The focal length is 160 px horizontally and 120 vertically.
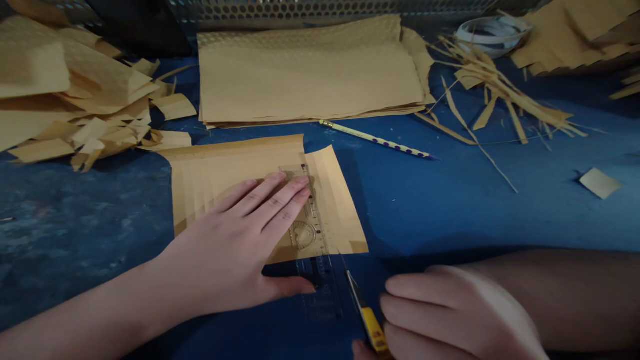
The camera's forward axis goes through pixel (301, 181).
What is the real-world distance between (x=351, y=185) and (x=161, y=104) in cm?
27.1

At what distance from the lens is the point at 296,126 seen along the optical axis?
205mm

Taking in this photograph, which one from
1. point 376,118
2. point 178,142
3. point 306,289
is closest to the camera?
point 306,289

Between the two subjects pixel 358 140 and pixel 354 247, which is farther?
pixel 358 140

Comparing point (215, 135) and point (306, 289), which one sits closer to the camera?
point (306, 289)

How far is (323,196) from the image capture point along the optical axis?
18.0 cm

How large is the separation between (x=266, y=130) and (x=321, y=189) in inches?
4.77

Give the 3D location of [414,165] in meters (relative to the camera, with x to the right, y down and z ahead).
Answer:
(0.139, -0.026, 0.196)

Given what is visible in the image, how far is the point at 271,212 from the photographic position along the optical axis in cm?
15.7

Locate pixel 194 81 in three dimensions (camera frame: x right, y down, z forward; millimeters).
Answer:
(-146, -179, 216)

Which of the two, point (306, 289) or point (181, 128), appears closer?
point (306, 289)

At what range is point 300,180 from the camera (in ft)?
0.570

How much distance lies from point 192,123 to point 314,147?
160 millimetres

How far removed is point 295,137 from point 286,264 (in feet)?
0.575

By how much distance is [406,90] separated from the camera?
0.198 meters

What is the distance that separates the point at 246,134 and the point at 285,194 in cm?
11.6

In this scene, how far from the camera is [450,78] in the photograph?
9.26 inches

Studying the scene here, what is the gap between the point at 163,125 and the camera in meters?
0.201

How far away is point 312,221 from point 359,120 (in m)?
0.181

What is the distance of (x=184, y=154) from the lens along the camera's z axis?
0.175 meters

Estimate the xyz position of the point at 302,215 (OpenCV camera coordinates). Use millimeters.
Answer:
(0, 49, 174)

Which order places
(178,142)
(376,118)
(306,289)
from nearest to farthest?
(306,289) → (178,142) → (376,118)

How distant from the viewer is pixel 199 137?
0.649ft
